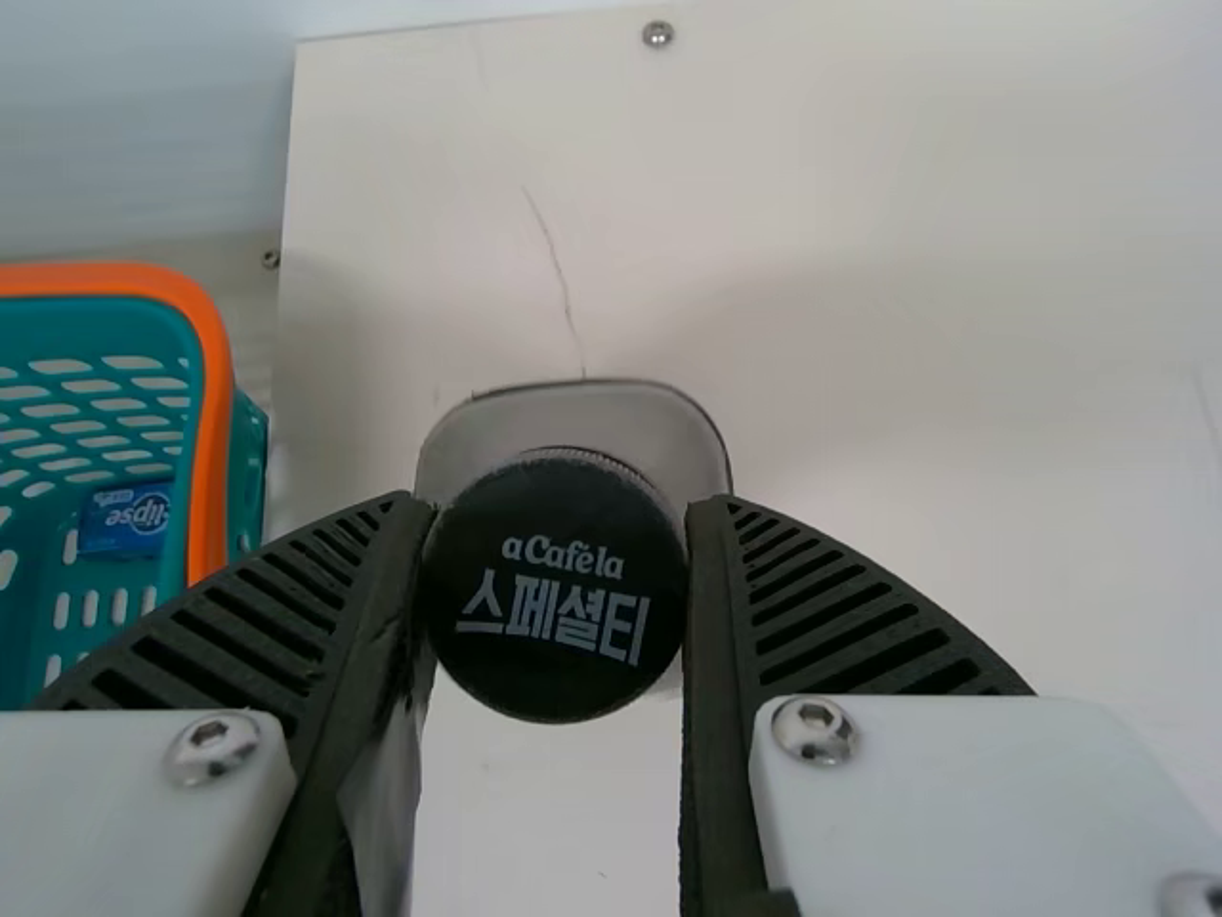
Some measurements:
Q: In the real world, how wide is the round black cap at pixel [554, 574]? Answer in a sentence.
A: The estimated width of the round black cap at pixel [554, 574] is 3.8 centimeters.
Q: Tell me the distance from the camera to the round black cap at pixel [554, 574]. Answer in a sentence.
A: From where the picture was taken, the round black cap at pixel [554, 574] is about 10.4 centimeters away.
